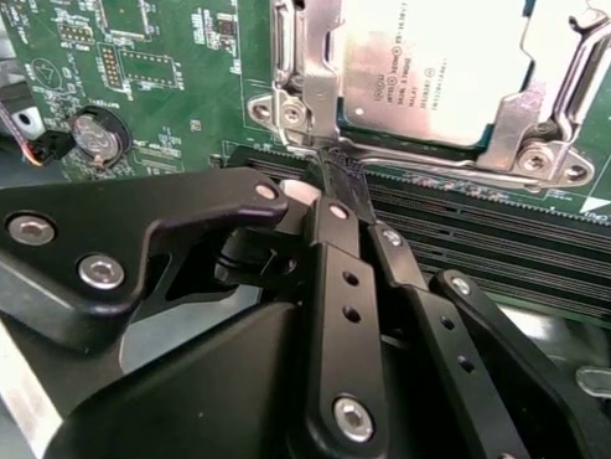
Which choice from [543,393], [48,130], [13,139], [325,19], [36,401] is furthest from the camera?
[13,139]

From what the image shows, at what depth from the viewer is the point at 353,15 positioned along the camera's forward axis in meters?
0.119

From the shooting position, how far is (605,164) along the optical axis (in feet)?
0.439

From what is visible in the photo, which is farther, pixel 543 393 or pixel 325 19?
pixel 325 19

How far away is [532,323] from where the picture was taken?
0.183 m

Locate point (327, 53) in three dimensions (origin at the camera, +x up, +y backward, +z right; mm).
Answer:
(47, -128, 6)

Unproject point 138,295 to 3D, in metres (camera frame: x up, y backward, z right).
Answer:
(-0.010, -0.073, -0.025)

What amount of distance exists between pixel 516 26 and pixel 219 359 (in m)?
0.097

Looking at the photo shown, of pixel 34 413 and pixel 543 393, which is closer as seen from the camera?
pixel 34 413

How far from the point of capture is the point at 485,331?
108mm

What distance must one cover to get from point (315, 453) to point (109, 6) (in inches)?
5.62

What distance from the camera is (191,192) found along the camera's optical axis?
100 millimetres

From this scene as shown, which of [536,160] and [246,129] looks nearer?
[536,160]

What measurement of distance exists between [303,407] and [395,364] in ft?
0.097

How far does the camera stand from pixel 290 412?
6.9cm

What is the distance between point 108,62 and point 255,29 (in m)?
0.058

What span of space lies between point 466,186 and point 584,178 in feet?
0.105

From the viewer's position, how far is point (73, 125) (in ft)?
0.595

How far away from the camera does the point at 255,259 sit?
115 mm

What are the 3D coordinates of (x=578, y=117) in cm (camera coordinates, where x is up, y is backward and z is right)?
(2.8, -12.3, 6.9)

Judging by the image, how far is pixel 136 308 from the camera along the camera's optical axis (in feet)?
0.240

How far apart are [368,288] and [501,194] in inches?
2.96

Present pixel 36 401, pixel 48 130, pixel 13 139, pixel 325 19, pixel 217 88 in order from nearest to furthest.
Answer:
pixel 36 401
pixel 325 19
pixel 217 88
pixel 48 130
pixel 13 139
